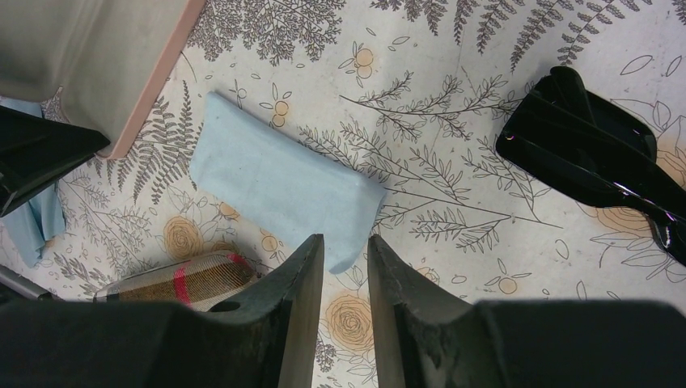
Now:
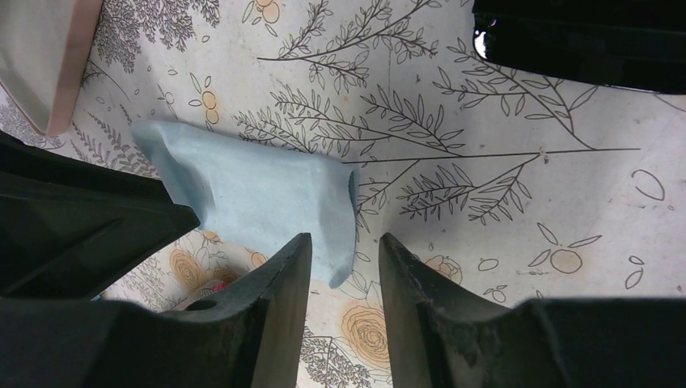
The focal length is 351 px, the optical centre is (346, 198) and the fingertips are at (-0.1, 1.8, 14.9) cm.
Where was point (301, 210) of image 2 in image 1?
[328, 209]
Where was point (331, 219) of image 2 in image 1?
[351, 222]
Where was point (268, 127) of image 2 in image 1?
[327, 144]
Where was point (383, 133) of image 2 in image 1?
[417, 176]
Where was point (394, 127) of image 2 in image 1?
[426, 174]
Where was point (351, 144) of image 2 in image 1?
[390, 176]
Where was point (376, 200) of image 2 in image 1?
[395, 218]
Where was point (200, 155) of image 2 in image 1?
[257, 143]
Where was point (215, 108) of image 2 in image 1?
[284, 116]
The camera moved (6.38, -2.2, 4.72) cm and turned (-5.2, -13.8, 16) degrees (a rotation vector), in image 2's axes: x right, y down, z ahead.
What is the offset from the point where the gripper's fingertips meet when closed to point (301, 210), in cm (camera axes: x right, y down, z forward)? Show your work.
Same point in image 1: (328, 209)
Lens distortion: small
Corrected for the turn = (328, 209) rotated by (5.2, 13.8, -16) degrees = (412, 170)
Disparity in x = 412 − 301 = 111 px
Pixels from centre = 412 − 346 = 66 px
Depth = (focal length × move right − pixels from centre × move ahead) / disparity = (351 × 6.38 − 66 × 4.72) / 111 = (2239.38 − 311.52) / 111 = 1927.86 / 111 = 17.4 cm
Right of the camera = (x − centre x) × depth / focal length = (301 − 346) × 17.4 / 351 = -2.2 cm
Down from the camera = (y − centre y) × depth / focal length = (210 − 198) × 17.4 / 351 = 0.6 cm
From the fingertips = (right, down, depth) − fingertips = (-2.2, 0.6, 17.4) − (-0.1, 1.8, 14.9) = (-2.1, -1.2, 2.5) cm
Would closing now pinch that exact spot? no
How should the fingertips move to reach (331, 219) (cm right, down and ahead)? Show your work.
Same point in image 1: (351, 222)
Lens distortion: small
Corrected for the turn = (351, 222) rotated by (5.2, 13.8, -16) degrees = (439, 176)
Disparity in x = 439 − 331 = 108 px
Pixels from centre = 439 − 346 = 93 px
Depth = (focal length × move right − pixels from centre × move ahead) / disparity = (351 × 6.38 − 93 × 4.72) / 108 = (2239.38 − 438.96) / 108 = 1800.42 / 108 = 16.7 cm
Right of the camera = (x − centre x) × depth / focal length = (331 − 346) × 16.7 / 351 = -0.7 cm
Down from the camera = (y − centre y) × depth / focal length = (219 − 198) × 16.7 / 351 = 1.0 cm
From the fingertips = (right, down, depth) − fingertips = (-0.7, 1.0, 16.7) − (-0.1, 1.8, 14.9) = (-0.6, -0.8, 1.8) cm
Would closing now pinch that exact spot? no
